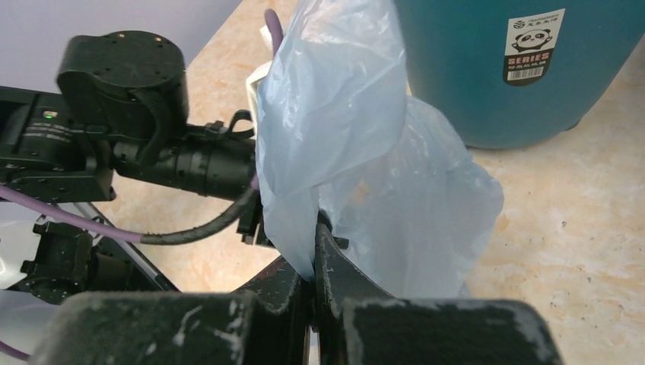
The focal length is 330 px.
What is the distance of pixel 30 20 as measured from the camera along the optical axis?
1.756 ft

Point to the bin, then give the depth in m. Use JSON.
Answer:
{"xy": [471, 68], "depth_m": 0.261}

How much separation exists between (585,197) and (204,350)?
417 mm

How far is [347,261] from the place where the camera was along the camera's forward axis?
0.322ft

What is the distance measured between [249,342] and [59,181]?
27.0 centimetres

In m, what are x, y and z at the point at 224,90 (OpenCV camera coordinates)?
(-0.189, -0.182, 0.631)

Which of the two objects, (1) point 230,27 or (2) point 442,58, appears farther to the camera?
(1) point 230,27

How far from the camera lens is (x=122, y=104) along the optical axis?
205mm

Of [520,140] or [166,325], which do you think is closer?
[166,325]

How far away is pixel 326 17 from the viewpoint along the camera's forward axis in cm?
10.2

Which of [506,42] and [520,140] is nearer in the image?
[506,42]

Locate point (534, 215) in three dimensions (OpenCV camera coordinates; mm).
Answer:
(225, 33, 346)

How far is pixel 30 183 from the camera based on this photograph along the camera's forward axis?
23.0cm

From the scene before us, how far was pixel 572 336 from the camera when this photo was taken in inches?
11.52

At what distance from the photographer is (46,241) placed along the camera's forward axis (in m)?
0.39

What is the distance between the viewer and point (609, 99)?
0.37m

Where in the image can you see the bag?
(342, 114)

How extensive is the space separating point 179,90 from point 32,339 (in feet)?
1.80

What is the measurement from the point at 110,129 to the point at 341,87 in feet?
0.65
